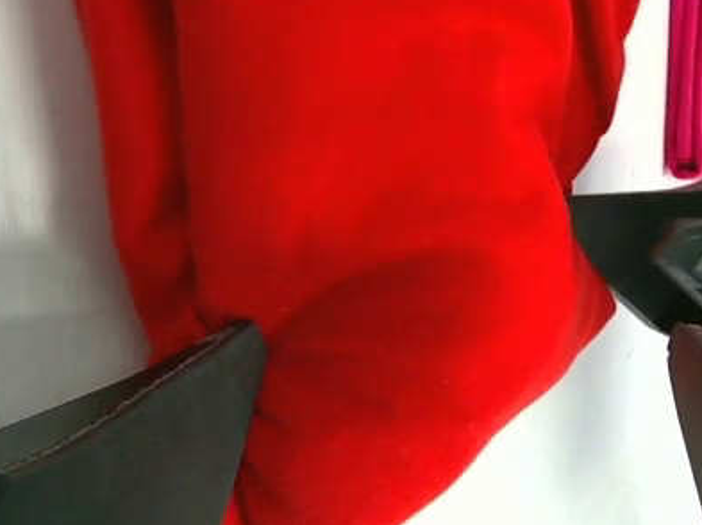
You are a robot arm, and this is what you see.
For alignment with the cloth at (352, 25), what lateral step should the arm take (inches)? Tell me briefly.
0.6 inches left or so.

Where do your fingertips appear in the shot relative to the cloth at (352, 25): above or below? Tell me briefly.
The fingertips appear below the cloth at (352, 25) in the shot.

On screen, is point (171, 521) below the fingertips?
Yes.

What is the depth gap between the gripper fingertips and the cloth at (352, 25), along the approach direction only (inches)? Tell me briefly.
1.7 inches or so.

